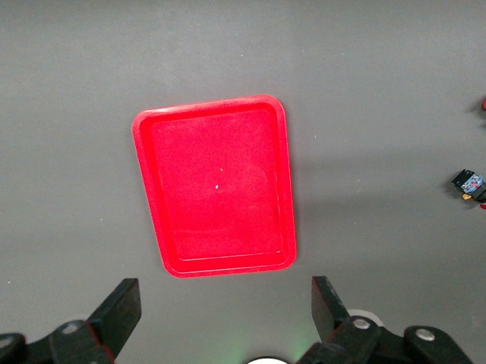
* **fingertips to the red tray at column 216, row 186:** 40 centimeters
